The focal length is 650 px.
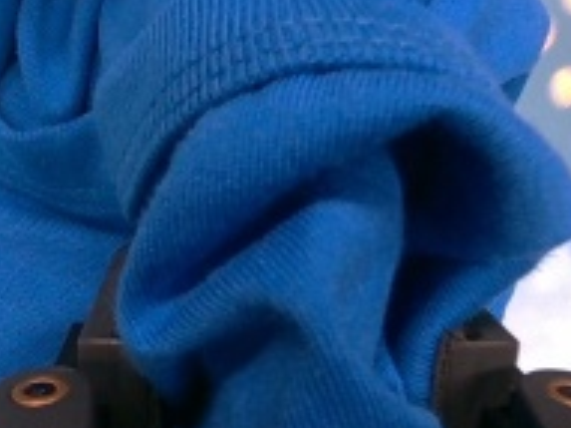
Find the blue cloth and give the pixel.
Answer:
[285, 199]

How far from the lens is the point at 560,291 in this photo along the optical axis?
16.7 cm

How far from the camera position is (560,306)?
166mm

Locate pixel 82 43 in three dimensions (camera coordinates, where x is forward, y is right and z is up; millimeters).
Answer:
(82, -26, 22)

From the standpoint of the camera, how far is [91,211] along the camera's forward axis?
8.8 cm

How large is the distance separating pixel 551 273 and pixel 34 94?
0.436ft

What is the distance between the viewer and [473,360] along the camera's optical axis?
77mm

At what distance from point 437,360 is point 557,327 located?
0.324 feet

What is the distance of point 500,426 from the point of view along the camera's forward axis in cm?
7.6

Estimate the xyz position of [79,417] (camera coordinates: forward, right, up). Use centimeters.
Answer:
(6.4, -2.1, -2.1)

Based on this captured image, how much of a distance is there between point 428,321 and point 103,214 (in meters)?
0.045

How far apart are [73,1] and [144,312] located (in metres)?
0.045

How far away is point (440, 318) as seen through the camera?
0.078 metres

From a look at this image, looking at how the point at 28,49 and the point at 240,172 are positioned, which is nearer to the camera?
the point at 240,172

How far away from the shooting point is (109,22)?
0.080 metres

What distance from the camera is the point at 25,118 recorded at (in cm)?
8.8

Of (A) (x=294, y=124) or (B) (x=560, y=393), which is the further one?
(B) (x=560, y=393)

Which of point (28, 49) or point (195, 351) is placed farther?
point (28, 49)
